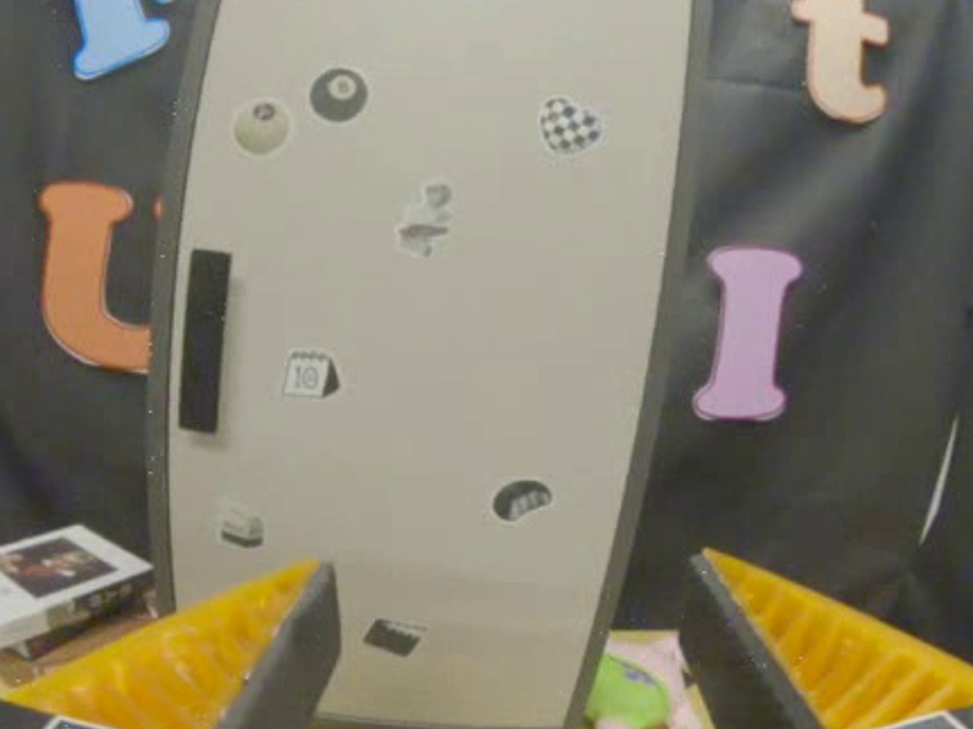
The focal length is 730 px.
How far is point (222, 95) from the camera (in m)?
0.526
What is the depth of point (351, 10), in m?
0.528
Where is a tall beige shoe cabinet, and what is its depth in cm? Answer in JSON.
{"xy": [434, 301], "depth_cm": 54.8}
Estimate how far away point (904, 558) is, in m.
1.070
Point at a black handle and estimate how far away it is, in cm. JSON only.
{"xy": [202, 341], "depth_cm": 53.5}
